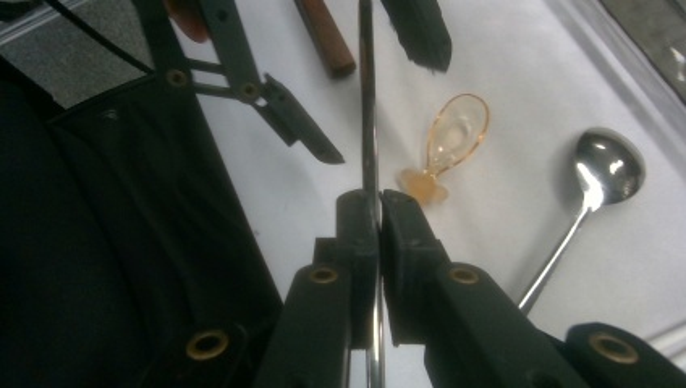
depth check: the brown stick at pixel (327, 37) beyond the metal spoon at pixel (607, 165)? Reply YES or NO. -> YES
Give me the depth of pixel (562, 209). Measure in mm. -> 187 mm
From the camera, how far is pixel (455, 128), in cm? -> 20.2 cm
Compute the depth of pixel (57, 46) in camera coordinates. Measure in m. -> 1.015 m
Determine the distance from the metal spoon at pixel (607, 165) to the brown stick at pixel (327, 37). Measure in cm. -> 17.1 cm
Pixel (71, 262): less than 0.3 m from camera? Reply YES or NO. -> YES
